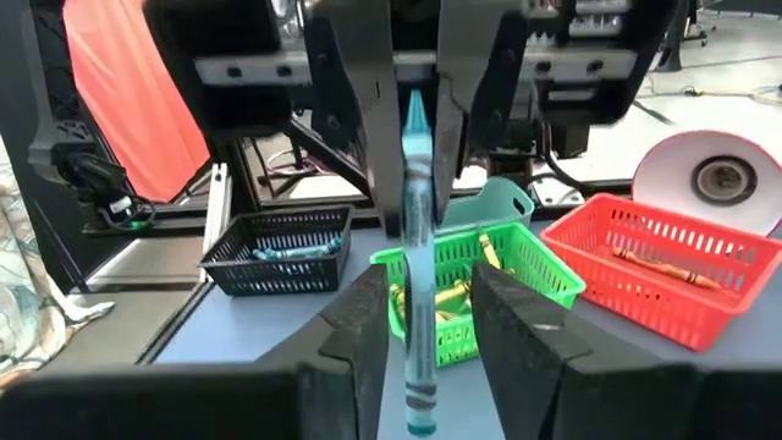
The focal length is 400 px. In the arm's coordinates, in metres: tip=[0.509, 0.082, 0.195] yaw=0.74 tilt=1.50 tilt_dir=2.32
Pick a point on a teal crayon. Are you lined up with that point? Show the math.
Teal crayon: pixel (416, 304)
Spot straight below the gripper: (428, 285)
Offset right in the picture ≈ -0.004 m
Offset up in the picture ≈ 0.000 m
Picture right, in the arm's axes = (cos(yaw), sin(yaw)) = (cos(0.74), sin(0.74)) = (0.738, 0.674)
Picture up, in the arm's axes = (-sin(yaw), cos(yaw)) = (-0.674, 0.738)
Move = offset right · picture right + offset up · picture up = -0.004 · (0.738, 0.674) + 0.000 · (-0.674, 0.738) = (-0.003, -0.003) m
New position = tip + move = (0.509, 0.082) + (-0.003, -0.003) = (0.506, 0.079) m
Distance to move = √((-0.003)² + (-0.003)²) = 0.004 m
Lined up (within 0.02 m)? 0.004 < 0.02, so yes
